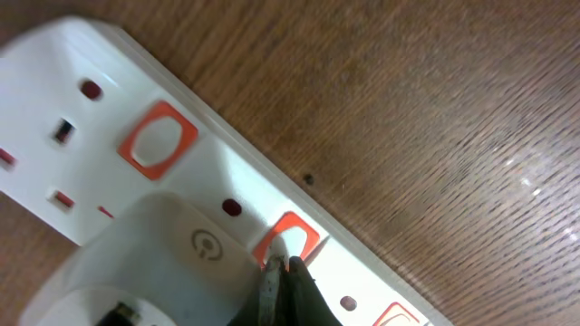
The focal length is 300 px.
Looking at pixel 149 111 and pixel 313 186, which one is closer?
pixel 149 111

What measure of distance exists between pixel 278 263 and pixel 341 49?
7.6cm

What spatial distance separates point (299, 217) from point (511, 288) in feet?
0.350

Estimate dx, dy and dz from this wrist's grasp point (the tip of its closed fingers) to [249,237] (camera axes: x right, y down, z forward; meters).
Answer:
(-0.013, -0.008, 0.008)

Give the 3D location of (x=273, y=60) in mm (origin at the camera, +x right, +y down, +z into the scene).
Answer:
(-5, -37, 108)

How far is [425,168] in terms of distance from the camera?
116 millimetres

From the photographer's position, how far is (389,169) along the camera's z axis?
0.386 ft

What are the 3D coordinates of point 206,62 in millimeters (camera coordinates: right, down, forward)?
(-30, -37, 109)

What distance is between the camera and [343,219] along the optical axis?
12.6 centimetres

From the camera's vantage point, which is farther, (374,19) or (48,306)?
(374,19)

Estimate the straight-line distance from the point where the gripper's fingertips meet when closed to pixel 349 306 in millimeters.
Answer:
36

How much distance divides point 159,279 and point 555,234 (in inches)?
5.95

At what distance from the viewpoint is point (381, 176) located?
11.9 cm

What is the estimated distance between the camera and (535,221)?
0.393 feet

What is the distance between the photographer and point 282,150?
118 millimetres

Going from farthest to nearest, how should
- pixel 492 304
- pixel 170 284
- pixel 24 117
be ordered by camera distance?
pixel 492 304 > pixel 24 117 > pixel 170 284

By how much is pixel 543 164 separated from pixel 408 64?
0.066 metres

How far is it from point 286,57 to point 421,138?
2.35 inches

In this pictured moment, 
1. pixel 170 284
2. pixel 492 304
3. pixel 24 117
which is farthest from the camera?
pixel 492 304

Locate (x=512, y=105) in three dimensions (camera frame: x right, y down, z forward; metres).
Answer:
(0.082, -0.021, 0.107)

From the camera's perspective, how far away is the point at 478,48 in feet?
0.333

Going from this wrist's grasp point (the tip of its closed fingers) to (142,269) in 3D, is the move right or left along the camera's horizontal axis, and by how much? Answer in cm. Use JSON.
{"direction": "left", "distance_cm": 3.5}

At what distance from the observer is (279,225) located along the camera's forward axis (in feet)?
0.339

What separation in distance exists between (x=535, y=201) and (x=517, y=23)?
0.069 metres

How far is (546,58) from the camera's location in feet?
0.331

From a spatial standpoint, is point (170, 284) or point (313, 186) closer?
point (170, 284)

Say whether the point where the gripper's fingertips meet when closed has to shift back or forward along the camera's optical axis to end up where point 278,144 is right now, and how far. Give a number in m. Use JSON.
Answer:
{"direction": "forward", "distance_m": 0.023}
